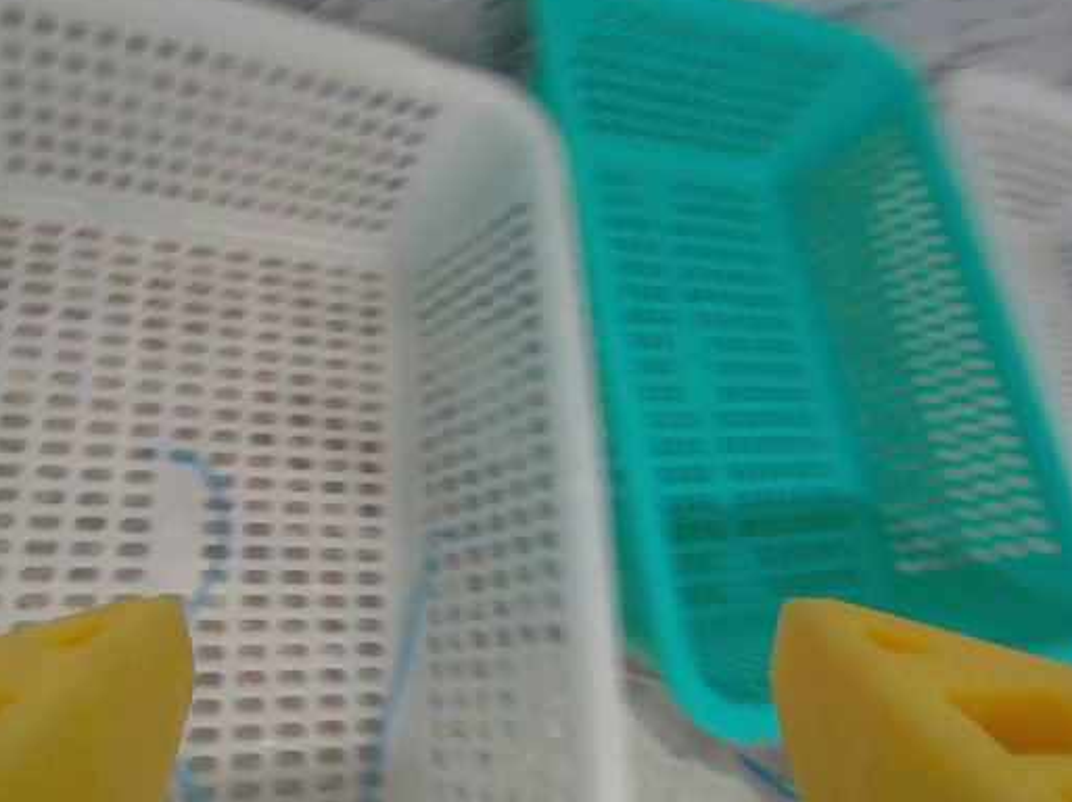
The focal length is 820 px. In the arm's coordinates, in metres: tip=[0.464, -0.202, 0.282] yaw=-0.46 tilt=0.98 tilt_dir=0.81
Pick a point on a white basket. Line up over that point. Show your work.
White basket: at (113, 216)
Going straight down, the gripper lands at: (204, 718)
Offset right in the picture ≈ -0.070 m
Offset up in the picture ≈ 0.200 m
Picture right, in the arm's axes = (cos(yaw), sin(yaw)) = (cos(-0.46), sin(-0.46)) = (0.896, -0.444)
Picture up, in the arm's axes = (-sin(yaw), cos(yaw)) = (0.444, 0.896)
Move = offset right × picture right + offset up × picture up = -0.070 × (0.896, -0.444) + 0.200 × (0.444, 0.896) = (0.026, 0.210) m
Target = tip + move = (0.464, -0.202) + (0.026, 0.210) = (0.490, 0.008) m
Distance to move = √(0.026² + 0.210²) = 0.212 m
Lined up already (within 0.02 m)? 0.212 ≥ 0.02, so no
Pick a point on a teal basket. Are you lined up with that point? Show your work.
Teal basket: at (828, 431)
Going straight down, the gripper lands at: (204, 718)
Offset right in the picture ≈ 0.335 m
Offset up in the picture ≈ 0.162 m
Picture right, in the arm's axes = (cos(yaw), sin(yaw)) = (cos(-0.46), sin(-0.46)) = (0.896, -0.444)
Picture up, in the arm's axes = (-sin(yaw), cos(yaw)) = (0.444, 0.896)
Move = offset right × picture right + offset up × picture up = 0.335 × (0.896, -0.444) + 0.162 × (0.444, 0.896) = (0.372, -0.004) m
Target = tip + move = (0.464, -0.202) + (0.372, -0.004) = (0.836, -0.206) m
Distance to move = √(0.372² + (-0.004)²) = 0.372 m
Lined up (within 0.02 m)? 0.372 ≥ 0.02, so no
